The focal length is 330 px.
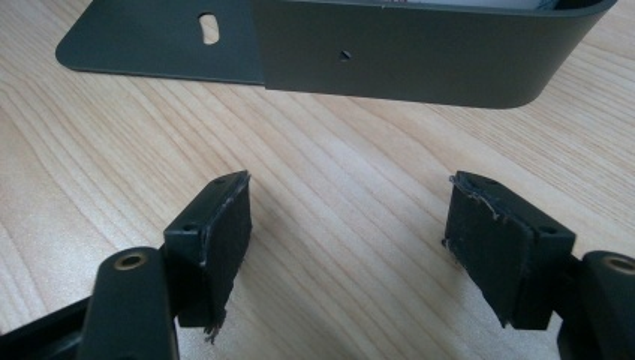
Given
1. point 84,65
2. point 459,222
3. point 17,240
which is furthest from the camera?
point 84,65

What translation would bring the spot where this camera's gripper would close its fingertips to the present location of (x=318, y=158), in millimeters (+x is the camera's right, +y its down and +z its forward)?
(-8, -14, 9)

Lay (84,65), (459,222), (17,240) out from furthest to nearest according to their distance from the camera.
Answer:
(84,65) > (17,240) > (459,222)

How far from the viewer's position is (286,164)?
0.120 meters

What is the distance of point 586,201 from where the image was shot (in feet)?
0.365

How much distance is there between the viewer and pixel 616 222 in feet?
0.352

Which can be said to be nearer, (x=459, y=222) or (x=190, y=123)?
(x=459, y=222)

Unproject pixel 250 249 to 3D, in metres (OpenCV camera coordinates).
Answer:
(-0.021, 0.022, 0.104)

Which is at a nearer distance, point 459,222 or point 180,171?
point 459,222

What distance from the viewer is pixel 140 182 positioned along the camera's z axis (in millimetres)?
117

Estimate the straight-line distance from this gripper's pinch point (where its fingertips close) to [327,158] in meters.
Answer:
0.018

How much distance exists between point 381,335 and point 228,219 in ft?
0.181

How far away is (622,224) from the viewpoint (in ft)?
0.351

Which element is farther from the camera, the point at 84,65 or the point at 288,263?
the point at 84,65

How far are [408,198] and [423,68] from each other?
0.159 feet

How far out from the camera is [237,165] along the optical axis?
0.393 feet

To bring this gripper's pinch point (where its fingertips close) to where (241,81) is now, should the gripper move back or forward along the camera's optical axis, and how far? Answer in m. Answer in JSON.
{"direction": "forward", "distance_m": 0.026}

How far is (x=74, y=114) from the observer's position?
5.24 inches

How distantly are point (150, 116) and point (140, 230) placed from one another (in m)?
0.050

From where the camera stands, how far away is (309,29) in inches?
4.36

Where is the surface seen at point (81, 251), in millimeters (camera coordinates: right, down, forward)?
(-76, 23, 105)

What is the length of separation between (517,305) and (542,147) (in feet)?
0.277

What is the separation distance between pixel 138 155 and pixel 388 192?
0.094 m

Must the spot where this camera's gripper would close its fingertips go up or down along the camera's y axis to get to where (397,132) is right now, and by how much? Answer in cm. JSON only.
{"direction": "up", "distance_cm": 2.5}

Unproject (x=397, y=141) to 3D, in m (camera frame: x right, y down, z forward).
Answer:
(0.031, -0.014, 0.125)

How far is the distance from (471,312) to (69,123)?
0.530 ft

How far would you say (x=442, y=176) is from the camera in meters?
0.117
